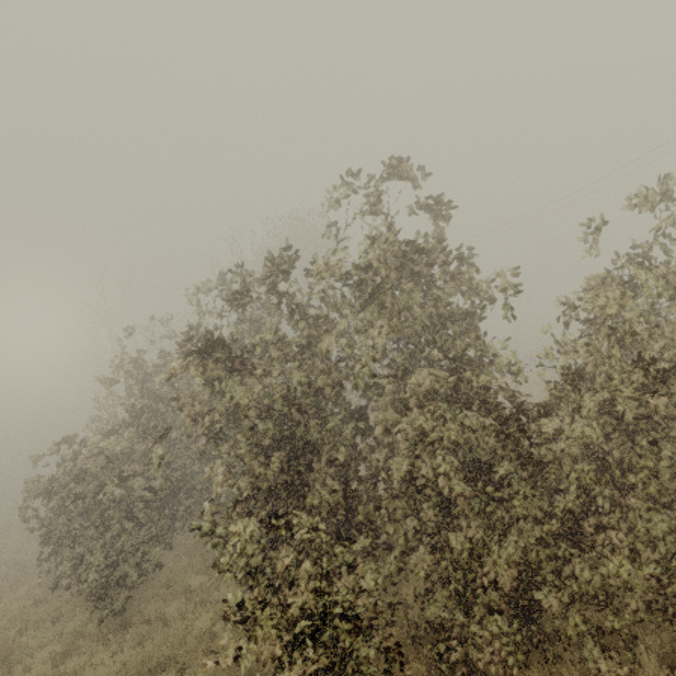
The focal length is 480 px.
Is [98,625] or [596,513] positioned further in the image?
[98,625]

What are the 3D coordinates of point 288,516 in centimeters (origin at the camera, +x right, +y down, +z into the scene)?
(-71, 268, 769)

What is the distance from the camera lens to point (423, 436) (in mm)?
7095

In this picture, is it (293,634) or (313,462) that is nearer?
(293,634)

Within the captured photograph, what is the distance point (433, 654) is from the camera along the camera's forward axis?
633cm

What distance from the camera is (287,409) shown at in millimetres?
7446

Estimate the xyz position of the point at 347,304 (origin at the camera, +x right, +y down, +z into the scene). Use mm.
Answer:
(196, -593, 8117)

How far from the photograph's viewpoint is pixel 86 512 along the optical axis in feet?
42.8

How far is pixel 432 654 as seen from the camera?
6312 mm

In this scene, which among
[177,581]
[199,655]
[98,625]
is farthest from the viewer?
[177,581]

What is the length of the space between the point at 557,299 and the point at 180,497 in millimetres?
11622

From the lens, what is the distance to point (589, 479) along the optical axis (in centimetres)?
622

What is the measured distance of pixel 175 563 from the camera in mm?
14290

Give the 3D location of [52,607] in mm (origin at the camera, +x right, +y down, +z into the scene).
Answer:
(-7358, 6920, 13790)

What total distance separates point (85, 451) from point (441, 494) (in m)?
10.5

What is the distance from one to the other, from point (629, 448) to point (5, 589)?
18.1m

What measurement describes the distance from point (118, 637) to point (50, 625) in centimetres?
258

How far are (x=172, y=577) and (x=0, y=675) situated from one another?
12.3 feet

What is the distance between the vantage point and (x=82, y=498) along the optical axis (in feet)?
40.0

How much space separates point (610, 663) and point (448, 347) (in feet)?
14.5

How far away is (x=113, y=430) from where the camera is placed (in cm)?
1358

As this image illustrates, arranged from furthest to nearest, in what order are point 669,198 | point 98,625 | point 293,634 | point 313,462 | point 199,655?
point 98,625, point 199,655, point 313,462, point 669,198, point 293,634

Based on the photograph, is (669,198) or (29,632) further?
(29,632)
